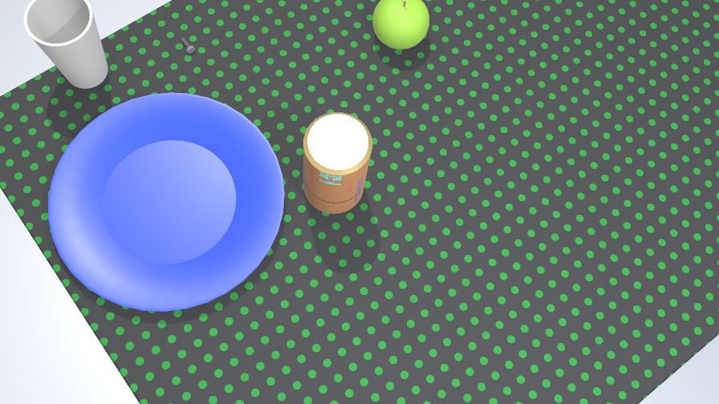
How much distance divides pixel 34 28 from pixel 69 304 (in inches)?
39.67

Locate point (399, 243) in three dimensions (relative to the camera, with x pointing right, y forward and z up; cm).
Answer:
(4.3, 83.6, -4.5)

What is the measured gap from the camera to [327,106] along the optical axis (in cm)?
88.4

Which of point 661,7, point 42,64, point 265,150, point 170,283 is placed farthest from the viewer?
point 42,64

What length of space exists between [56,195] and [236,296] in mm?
216

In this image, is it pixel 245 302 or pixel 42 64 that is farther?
pixel 42 64

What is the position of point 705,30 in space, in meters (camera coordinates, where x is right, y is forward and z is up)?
(0.425, 0.953, 0.211)

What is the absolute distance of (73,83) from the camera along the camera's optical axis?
86.3 centimetres

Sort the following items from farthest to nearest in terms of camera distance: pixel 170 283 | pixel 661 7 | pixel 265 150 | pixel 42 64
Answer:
1. pixel 42 64
2. pixel 661 7
3. pixel 265 150
4. pixel 170 283

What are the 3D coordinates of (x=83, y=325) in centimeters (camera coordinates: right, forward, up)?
(-59.0, 165.7, -26.5)

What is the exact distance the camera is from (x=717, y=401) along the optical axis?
169.4 cm

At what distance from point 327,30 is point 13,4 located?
130.8 cm

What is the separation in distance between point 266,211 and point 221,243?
5.7cm

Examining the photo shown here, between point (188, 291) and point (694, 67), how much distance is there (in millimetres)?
647

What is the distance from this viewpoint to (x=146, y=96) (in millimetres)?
855

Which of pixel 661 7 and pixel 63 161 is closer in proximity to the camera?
pixel 63 161

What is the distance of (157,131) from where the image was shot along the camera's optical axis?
2.795ft

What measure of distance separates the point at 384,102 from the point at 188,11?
25.6 cm

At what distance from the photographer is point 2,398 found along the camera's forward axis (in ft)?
5.239

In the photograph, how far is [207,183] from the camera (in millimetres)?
839

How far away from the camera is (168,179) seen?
32.99 inches

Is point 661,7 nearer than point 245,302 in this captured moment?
No

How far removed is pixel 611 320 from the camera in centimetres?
82.3
